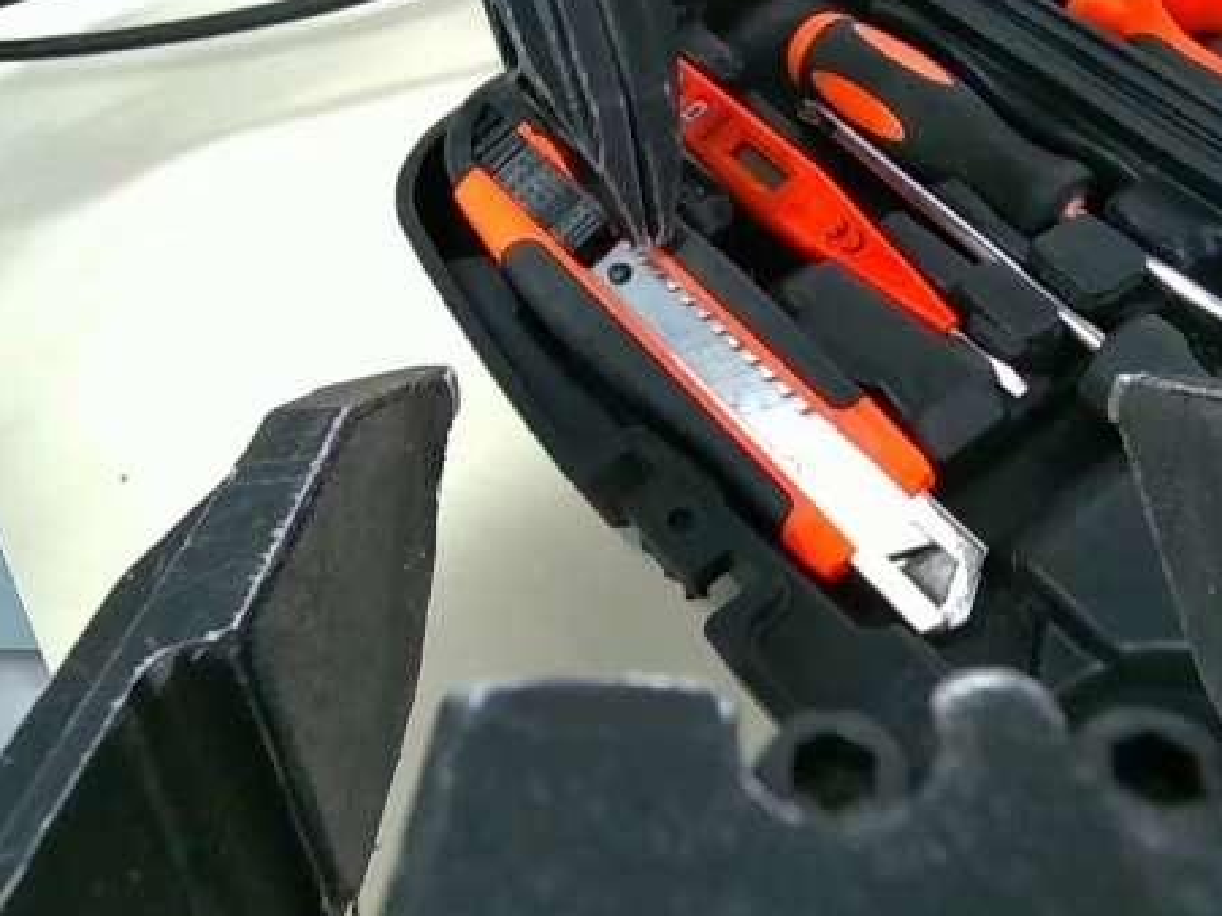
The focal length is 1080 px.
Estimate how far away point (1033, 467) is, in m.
0.201
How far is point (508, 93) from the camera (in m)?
0.245
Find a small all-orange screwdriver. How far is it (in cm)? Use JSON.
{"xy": [773, 180], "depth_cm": 23.9}
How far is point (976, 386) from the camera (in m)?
0.203
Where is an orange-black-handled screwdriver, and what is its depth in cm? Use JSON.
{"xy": [930, 120], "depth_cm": 24.1}
